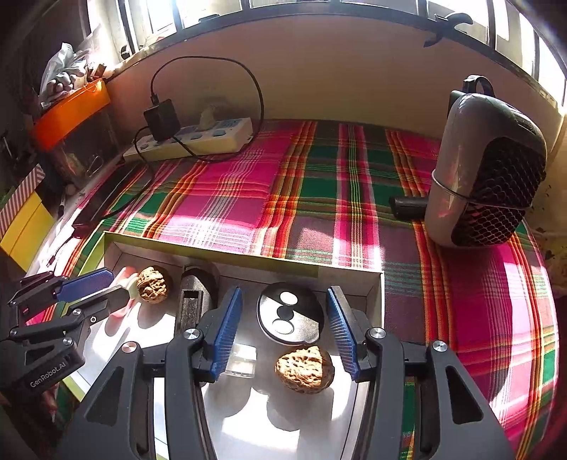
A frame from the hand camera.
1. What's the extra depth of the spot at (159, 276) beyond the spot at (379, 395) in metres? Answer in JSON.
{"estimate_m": 0.097}
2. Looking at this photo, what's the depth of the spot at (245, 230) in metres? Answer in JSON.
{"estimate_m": 0.193}
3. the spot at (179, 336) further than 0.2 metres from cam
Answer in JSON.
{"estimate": false}
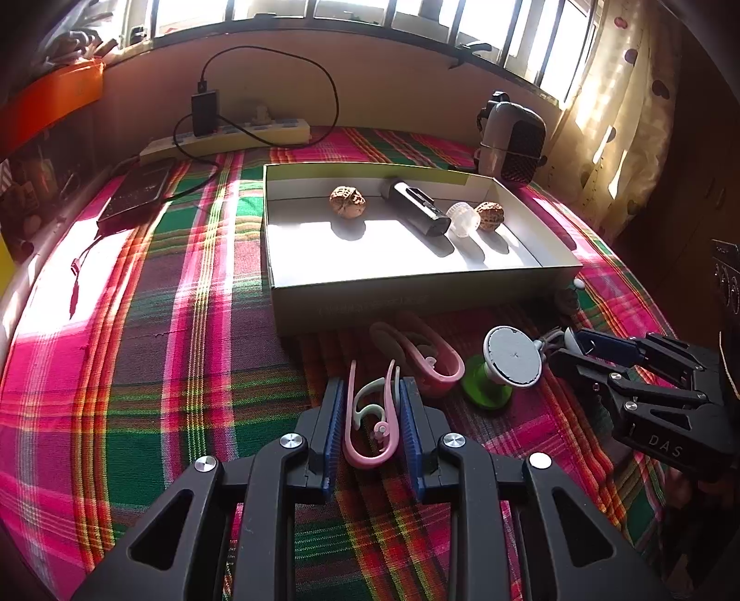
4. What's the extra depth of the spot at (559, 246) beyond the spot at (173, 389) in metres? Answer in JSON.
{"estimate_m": 0.101}
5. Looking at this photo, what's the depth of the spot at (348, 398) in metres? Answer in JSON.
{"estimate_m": 0.111}
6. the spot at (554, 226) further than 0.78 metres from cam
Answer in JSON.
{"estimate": false}
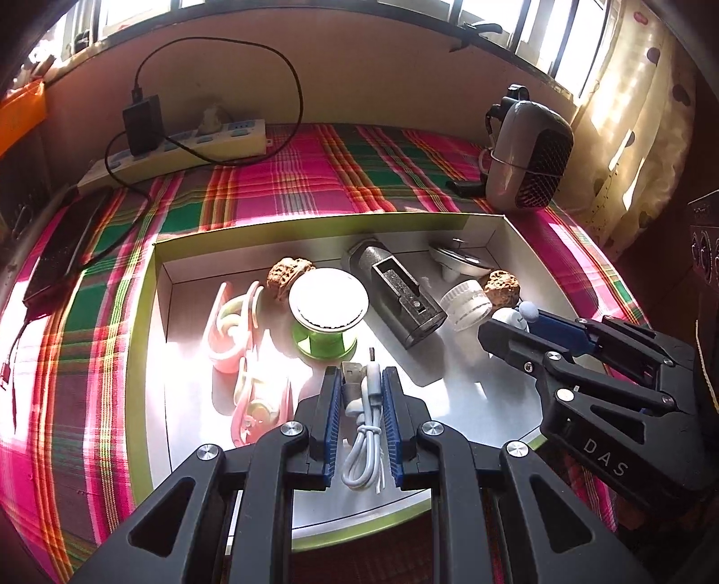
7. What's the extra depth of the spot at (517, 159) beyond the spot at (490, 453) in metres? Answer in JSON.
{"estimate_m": 0.143}
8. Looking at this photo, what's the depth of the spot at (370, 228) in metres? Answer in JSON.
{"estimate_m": 0.164}
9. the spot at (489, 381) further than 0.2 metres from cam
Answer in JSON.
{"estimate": false}
